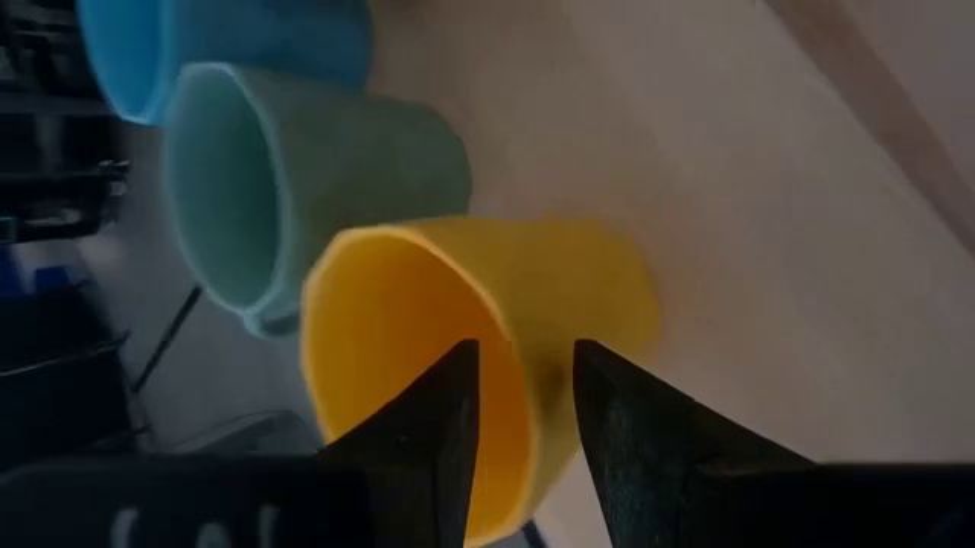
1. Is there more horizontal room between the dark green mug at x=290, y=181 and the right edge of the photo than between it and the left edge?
yes
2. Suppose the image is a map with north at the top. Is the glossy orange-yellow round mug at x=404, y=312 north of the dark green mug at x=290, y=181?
no
